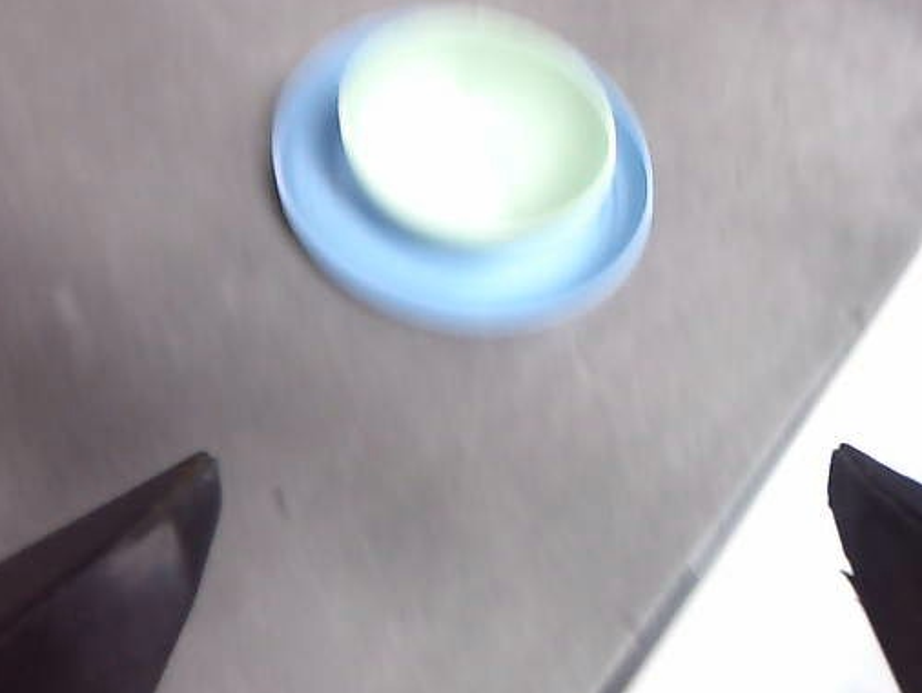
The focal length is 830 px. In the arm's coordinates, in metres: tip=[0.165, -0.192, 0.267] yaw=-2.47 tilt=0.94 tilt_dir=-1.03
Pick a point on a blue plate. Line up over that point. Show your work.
Blue plate: pixel (532, 281)
Spot straight below the gripper: (418, 684)
Offset right in the image: about 0.045 m
Offset up in the image: about 0.183 m
Image right, in the arm's axes = (cos(yaw), sin(yaw)) = (cos(-2.47), sin(-2.47)) = (-0.783, -0.622)
Image up, in the arm's axes = (-sin(yaw), cos(yaw)) = (0.622, -0.783)
Move = offset right * image right + offset up * image up = 0.045 * (-0.783, -0.622) + 0.183 * (0.622, -0.783) = (0.079, -0.171) m
Goal = tip + move = (0.165, -0.192) + (0.079, -0.171) = (0.244, -0.363) m
Length of the move = sqrt(0.079^2 + (-0.171)^2) = 0.188 m
Lined up before the move (within 0.02 m)? 0.188 >= 0.02, so no
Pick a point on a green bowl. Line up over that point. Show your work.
Green bowl: pixel (474, 121)
Spot straight below the gripper: (418, 684)
Offset right in the image: about 0.011 m
Offset up in the image: about 0.287 m
Image right, in the arm's axes = (cos(yaw), sin(yaw)) = (cos(-2.47), sin(-2.47)) = (-0.783, -0.622)
Image up, in the arm's axes = (-sin(yaw), cos(yaw)) = (0.622, -0.783)
Move = offset right * image right + offset up * image up = 0.011 * (-0.783, -0.622) + 0.287 * (0.622, -0.783) = (0.170, -0.232) m
Goal = tip + move = (0.165, -0.192) + (0.170, -0.232) = (0.335, -0.424) m
Length of the move = sqrt(0.170^2 + (-0.232)^2) = 0.288 m
Lined up before the move (within 0.02 m)? 0.288 >= 0.02, so no
